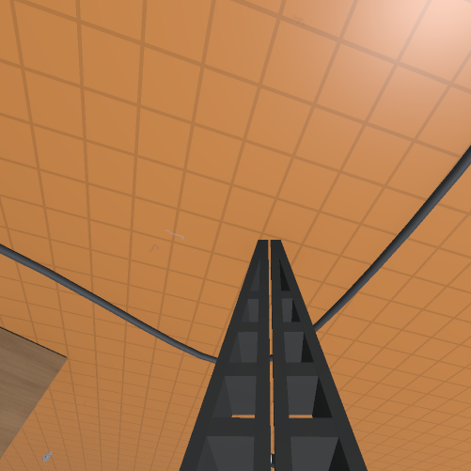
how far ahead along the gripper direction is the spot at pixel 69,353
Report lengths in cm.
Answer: 0.7 centimeters
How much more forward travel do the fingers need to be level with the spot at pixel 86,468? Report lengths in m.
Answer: 0.014 meters
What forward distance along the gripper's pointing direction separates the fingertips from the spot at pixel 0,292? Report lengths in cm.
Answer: 0.7 centimeters
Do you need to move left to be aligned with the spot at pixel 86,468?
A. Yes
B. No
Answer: A. Yes
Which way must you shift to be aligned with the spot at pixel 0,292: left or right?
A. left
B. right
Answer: A. left
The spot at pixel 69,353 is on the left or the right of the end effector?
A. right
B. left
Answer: B. left
